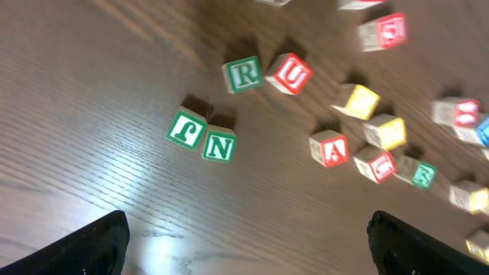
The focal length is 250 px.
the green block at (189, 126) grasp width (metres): 0.029
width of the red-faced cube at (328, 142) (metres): 0.040
